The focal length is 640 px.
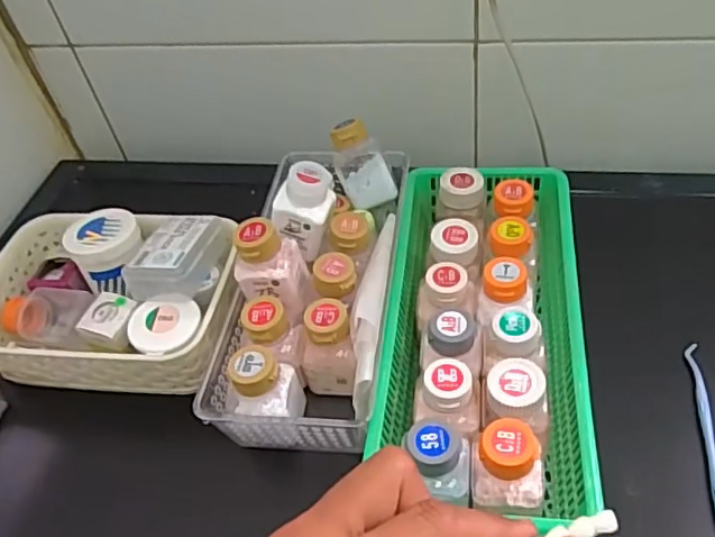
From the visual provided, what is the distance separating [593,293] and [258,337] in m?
0.33

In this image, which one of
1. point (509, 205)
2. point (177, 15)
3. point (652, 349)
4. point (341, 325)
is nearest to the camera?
point (341, 325)

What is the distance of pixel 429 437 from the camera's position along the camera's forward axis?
1.164 feet

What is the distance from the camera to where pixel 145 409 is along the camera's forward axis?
0.58 m

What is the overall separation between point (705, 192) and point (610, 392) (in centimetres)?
19.9

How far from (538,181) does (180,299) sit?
0.992ft

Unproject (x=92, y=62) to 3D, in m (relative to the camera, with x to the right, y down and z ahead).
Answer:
(-0.275, -0.214, 0.688)

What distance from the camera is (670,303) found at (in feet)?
1.83

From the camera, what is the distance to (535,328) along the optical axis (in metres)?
0.40

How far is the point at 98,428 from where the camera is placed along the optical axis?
1.807 ft

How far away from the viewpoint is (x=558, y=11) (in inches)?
27.02

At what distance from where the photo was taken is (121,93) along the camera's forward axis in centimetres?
72.4

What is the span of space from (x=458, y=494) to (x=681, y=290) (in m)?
0.32

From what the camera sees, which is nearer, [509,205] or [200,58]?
[509,205]

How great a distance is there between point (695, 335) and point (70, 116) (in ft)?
2.26

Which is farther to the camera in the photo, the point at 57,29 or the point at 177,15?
the point at 177,15

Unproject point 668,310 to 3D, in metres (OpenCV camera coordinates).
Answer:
(0.278, 0.038, 0.559)

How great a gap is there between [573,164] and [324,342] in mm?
337

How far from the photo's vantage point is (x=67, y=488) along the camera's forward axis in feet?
1.75

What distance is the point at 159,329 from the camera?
0.47 m

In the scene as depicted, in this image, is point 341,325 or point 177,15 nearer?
point 341,325

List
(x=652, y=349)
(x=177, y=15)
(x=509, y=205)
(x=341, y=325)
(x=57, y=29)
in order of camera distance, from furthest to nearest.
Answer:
(x=177, y=15) → (x=57, y=29) → (x=652, y=349) → (x=509, y=205) → (x=341, y=325)

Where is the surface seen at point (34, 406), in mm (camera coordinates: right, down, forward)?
(-249, 106, 514)
